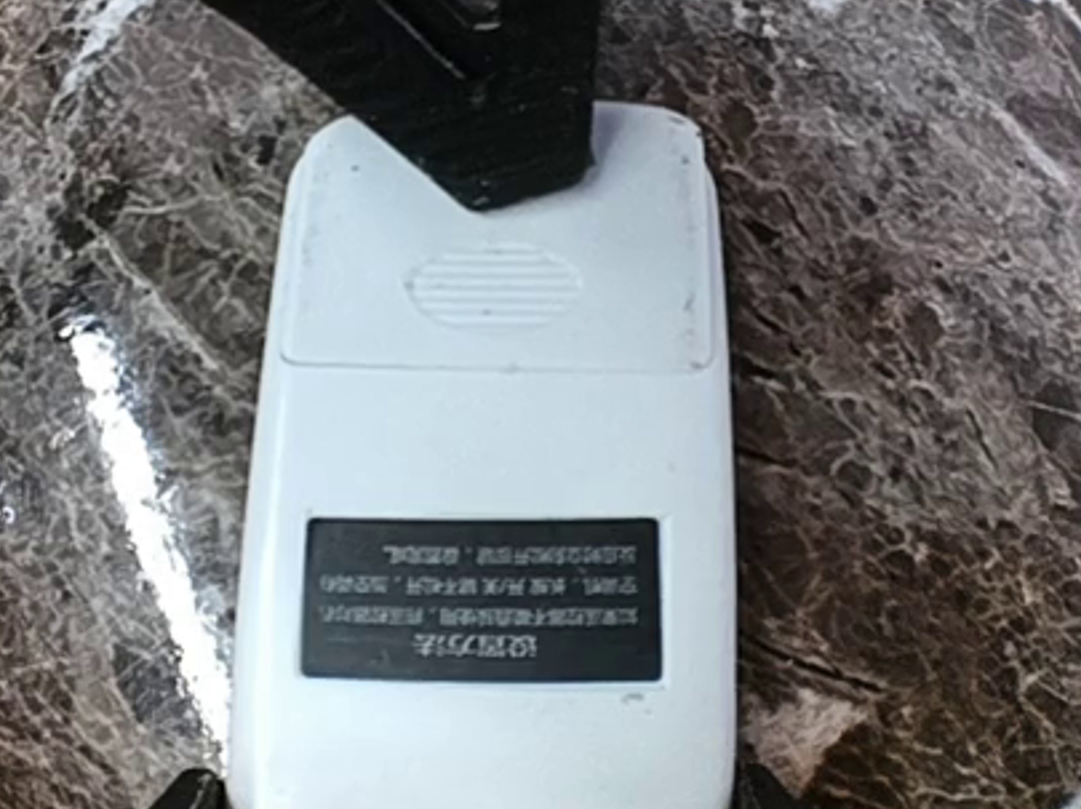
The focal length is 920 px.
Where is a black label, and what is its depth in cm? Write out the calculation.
Pixel: (551, 602)
Endpoints: (305, 602), (660, 602)
Apparent size = 660 - 305 = 355 px
Actual size ≈ 3.6 cm
Depth = focal length · actual size / apparent size = 920 · 3.6 / 355 = 9.3 cm
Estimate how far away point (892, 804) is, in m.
0.095
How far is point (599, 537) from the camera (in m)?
0.091
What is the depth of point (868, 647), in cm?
10.2
